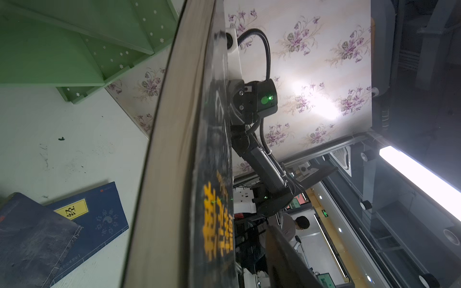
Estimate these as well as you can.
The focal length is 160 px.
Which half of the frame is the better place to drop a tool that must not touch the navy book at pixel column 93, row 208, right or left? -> Right.
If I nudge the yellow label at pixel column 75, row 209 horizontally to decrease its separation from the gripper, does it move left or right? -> Right.
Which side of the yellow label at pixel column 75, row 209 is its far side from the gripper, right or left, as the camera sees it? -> Left.
